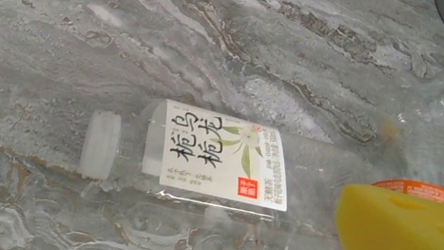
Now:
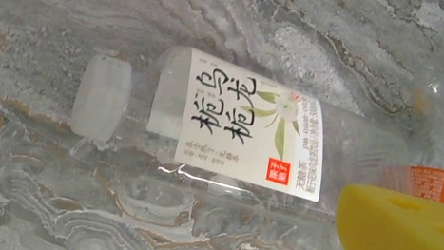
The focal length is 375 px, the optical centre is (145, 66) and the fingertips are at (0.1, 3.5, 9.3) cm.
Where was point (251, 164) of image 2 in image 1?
[223, 183]
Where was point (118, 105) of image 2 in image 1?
[112, 147]
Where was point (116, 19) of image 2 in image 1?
[110, 87]
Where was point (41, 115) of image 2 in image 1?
[56, 166]
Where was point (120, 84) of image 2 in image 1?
[112, 130]
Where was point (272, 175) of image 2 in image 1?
[242, 191]
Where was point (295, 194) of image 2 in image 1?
[265, 206]
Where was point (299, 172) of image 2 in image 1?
[265, 187]
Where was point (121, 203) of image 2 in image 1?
[126, 235]
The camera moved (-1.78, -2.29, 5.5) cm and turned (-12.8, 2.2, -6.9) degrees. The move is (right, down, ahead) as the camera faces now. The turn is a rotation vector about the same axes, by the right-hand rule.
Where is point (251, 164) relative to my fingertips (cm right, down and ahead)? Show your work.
Match in image 1: (223, 183)
Lens distortion: small
Without the rotation = (223, 183) rotated by (12.8, -2.2, 6.9) degrees = (196, 103)
Parallax in y = 103 - 164 = -61 px
Pixels from centre = 103 - 66 = 37 px
Depth = (focal length * move down - pixels from centre * move ahead) / parallax = (375 * (-2.29) - 37 * 5.5) / (-61) = (-858.75 - 203.5) / (-61) = -1062.25 / (-61) = 17.4 cm
Right of the camera = (x - centre x) * depth / focal length = (251 - 145) * 17.4 / 375 = 4.9 cm
Down from the camera = (y - centre y) * depth / focal length = (164 - 66) * 17.4 / 375 = 4.5 cm
From the fingertips = (right, down, depth) - fingertips = (4.9, 4.5, 17.4) - (0.1, 3.5, 9.3) = (4.8, 1.0, 8.1) cm
Is that point where the fingertips would close? no
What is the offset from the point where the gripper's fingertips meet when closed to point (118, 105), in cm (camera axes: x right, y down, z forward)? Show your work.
Match in image 1: (112, 147)
Lens distortion: small
Without the rotation = (112, 147) rotated by (12.8, -2.2, 6.9) degrees = (94, 57)
Parallax in y = 57 - 105 = -48 px
Pixels from centre = 57 - 66 = -9 px
Depth = (focal length * move down - pixels from centre * move ahead) / parallax = (375 * (-2.29) - (-9) * 5.5) / (-48) = (-858.75 - (-49.5)) / (-48) = -809.25 / (-48) = 16.9 cm
Right of the camera = (x - centre x) * depth / focal length = (118 - 145) * 16.9 / 375 = -1.2 cm
Down from the camera = (y - centre y) * depth / focal length = (105 - 66) * 16.9 / 375 = 1.8 cm
From the fingertips = (right, down, depth) - fingertips = (-1.2, 1.8, 16.9) - (0.1, 3.5, 9.3) = (-1.3, -1.7, 7.6) cm
Is that point where the fingertips would close? no
